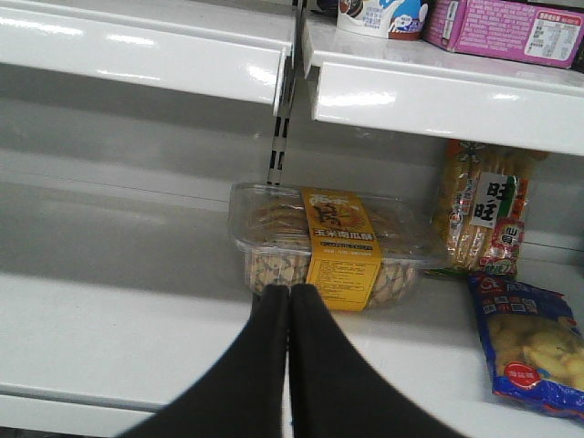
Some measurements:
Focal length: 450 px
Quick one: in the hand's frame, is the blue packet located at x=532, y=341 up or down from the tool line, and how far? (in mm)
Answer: 223 down
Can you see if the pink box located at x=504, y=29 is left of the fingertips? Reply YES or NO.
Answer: NO
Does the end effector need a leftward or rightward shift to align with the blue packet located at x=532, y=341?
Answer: right
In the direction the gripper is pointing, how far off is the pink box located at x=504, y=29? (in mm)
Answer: 217
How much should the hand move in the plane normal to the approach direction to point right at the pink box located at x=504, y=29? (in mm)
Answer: 142 right, then 71 up
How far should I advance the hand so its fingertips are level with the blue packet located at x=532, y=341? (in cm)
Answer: 27.3
